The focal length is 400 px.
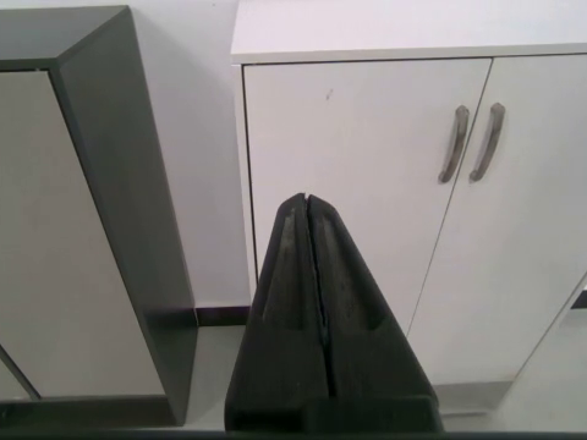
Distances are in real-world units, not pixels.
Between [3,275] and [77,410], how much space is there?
373mm

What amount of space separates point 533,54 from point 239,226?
56.8 centimetres

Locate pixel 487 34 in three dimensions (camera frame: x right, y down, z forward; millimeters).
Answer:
(190, -183, 412)

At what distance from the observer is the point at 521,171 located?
18.31 inches

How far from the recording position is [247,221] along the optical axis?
1.570 ft

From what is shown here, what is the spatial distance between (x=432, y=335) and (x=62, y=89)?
0.601 m

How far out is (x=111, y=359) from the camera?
2.098ft

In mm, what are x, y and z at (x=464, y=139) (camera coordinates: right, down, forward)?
(173, -82, 427)

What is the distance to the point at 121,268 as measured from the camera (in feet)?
1.689

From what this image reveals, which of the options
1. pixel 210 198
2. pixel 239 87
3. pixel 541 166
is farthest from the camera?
pixel 210 198

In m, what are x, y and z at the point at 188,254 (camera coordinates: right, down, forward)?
(-0.226, 0.075, 0.858)

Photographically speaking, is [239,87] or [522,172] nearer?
[239,87]

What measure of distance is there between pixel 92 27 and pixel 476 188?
476 mm

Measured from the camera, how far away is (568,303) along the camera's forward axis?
60.8cm

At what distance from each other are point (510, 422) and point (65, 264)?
2.887 feet

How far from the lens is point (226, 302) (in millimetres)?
960

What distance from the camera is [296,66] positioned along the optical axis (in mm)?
372

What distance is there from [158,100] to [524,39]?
0.507 m

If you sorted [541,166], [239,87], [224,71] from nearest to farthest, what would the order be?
[239,87] < [541,166] < [224,71]

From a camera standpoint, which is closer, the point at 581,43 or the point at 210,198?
the point at 581,43

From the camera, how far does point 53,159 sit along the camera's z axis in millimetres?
411

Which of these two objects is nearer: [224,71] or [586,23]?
[586,23]

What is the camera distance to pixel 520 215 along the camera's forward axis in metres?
0.503
